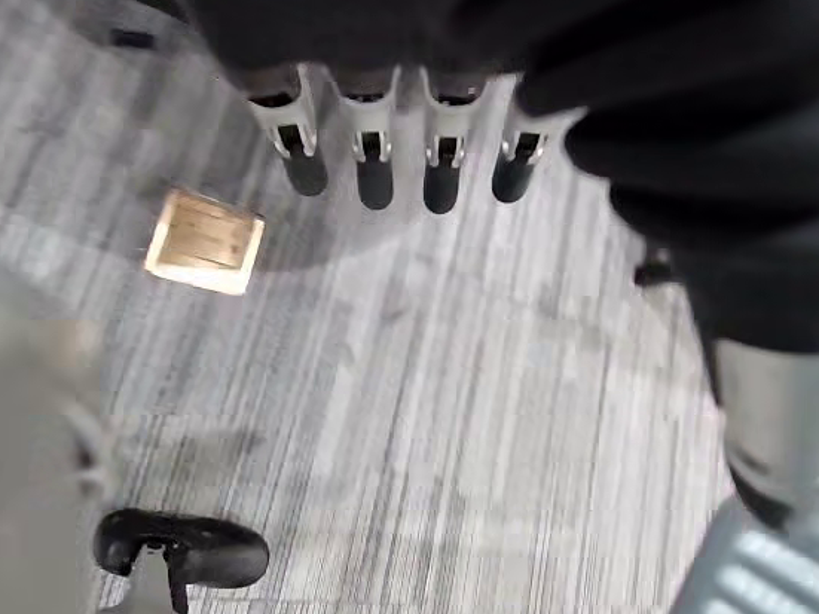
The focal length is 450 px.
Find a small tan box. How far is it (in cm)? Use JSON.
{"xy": [204, 241], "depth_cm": 58.5}
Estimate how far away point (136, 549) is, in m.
0.513
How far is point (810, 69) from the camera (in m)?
0.046
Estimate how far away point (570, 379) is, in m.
0.812
